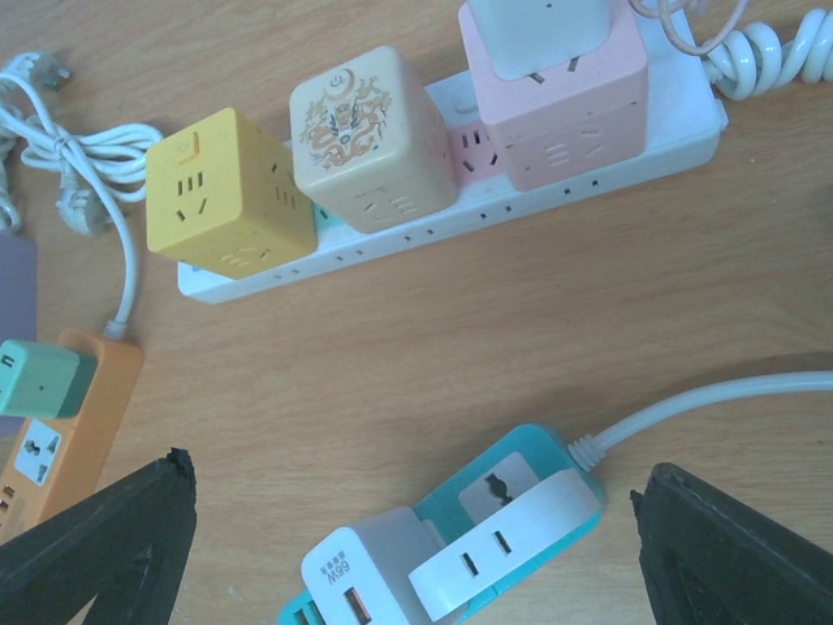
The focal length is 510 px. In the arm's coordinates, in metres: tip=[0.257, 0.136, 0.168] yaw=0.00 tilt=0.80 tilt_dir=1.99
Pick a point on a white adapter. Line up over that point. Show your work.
White adapter: pixel (501, 554)
Going straight down, the gripper lands at: (538, 466)
Error right in the picture ≈ -0.003 m
Error up in the picture ≈ -0.023 m
Picture right, in the arm's axes = (cos(yaw), sin(yaw)) = (cos(0.00), sin(0.00)) = (1.000, 0.000)
Picture up, in the arm's axes = (-sin(yaw), cos(yaw)) = (0.000, 1.000)
Move = error right × picture right + error up × picture up = -0.003 × (1.000, 0.000) + (-0.023) × (0.000, 1.000) = (-0.003, -0.023) m
New position = tip + move = (0.257, 0.136) + (-0.003, -0.023) = (0.254, 0.113) m
Length of the move = √((-0.003)² + (-0.023)²) = 0.023 m
Lined up before moving (within 0.02 m)? 0.023 ≥ 0.02, so no
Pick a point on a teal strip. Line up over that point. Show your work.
Teal strip: pixel (521, 449)
Going straight down, the gripper lands at: (538, 466)
Error right in the picture ≈ -0.007 m
Error up in the picture ≈ 0.007 m
Picture right, in the arm's axes = (cos(yaw), sin(yaw)) = (cos(0.00), sin(0.00)) = (1.000, 0.000)
Picture up, in the arm's axes = (-sin(yaw), cos(yaw)) = (0.000, 1.000)
Move = error right × picture right + error up × picture up = -0.007 × (1.000, 0.000) + 0.007 × (0.000, 1.000) = (-0.007, 0.007) m
New position = tip + move = (0.257, 0.136) + (-0.007, 0.007) = (0.250, 0.143) m
Length of the move = √((-0.007)² + 0.007²) = 0.010 m
Lined up before moving (within 0.02 m)? 0.010 < 0.02, so yes
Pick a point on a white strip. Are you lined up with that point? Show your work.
White strip: pixel (677, 145)
Going straight down, the gripper lands at: (538, 466)
Error right in the picture ≈ 0.066 m
Error up in the picture ≈ 0.133 m
Picture right, in the arm's axes = (cos(yaw), sin(yaw)) = (cos(0.00), sin(0.00)) = (1.000, 0.000)
Picture up, in the arm's axes = (-sin(yaw), cos(yaw)) = (0.000, 1.000)
Move = error right × picture right + error up × picture up = 0.066 × (1.000, 0.000) + 0.133 × (0.000, 1.000) = (0.066, 0.133) m
New position = tip + move = (0.257, 0.136) + (0.066, 0.133) = (0.323, 0.269) m
Length of the move = √(0.066² + 0.133²) = 0.148 m
Lined up (within 0.02 m)? 0.148 ≥ 0.02, so no
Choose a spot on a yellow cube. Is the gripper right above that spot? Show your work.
Yellow cube: pixel (223, 195)
Going straight down, the gripper lands at: (538, 466)
Error right in the picture ≈ -0.123 m
Error up in the picture ≈ 0.116 m
Picture right, in the arm's axes = (cos(yaw), sin(yaw)) = (cos(0.00), sin(0.00)) = (1.000, 0.000)
Picture up, in the arm's axes = (-sin(yaw), cos(yaw)) = (0.000, 1.000)
Move = error right × picture right + error up × picture up = -0.123 × (1.000, 0.000) + 0.116 × (0.000, 1.000) = (-0.123, 0.116) m
New position = tip + move = (0.257, 0.136) + (-0.123, 0.116) = (0.134, 0.252) m
Length of the move = √((-0.123)² + 0.116²) = 0.169 m
Lined up (within 0.02 m)? 0.169 ≥ 0.02, so no
